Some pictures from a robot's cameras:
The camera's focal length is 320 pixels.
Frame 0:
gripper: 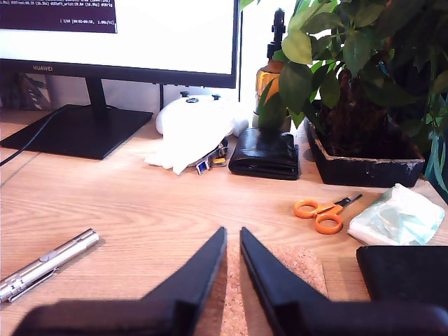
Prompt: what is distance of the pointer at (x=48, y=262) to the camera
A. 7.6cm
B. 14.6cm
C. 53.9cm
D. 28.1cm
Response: D

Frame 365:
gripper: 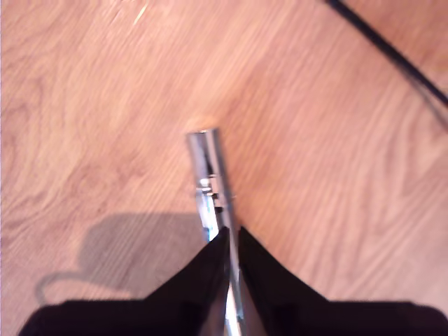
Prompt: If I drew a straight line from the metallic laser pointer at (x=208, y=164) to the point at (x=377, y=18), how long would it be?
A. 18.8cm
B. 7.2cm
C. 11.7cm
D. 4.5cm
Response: C

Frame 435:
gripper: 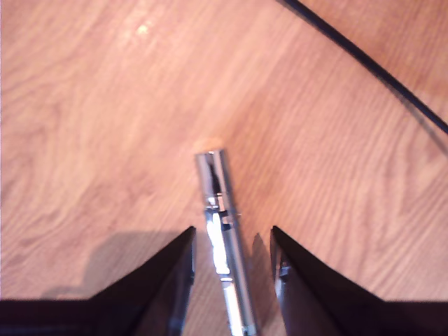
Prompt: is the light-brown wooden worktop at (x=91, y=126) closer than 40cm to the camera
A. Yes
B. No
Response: A

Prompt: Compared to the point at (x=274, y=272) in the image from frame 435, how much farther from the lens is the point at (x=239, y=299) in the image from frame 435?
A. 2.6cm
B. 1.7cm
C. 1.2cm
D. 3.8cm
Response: D

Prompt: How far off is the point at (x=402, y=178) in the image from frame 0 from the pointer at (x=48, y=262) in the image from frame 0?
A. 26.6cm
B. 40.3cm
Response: B

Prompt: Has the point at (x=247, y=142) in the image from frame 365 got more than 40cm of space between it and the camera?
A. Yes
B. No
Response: B

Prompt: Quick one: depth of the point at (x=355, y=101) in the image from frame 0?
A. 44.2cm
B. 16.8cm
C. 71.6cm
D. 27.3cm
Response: A

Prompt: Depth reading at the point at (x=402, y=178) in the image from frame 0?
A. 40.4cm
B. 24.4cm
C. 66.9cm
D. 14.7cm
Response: A

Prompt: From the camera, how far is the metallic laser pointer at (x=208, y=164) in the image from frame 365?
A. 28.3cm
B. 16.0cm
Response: B

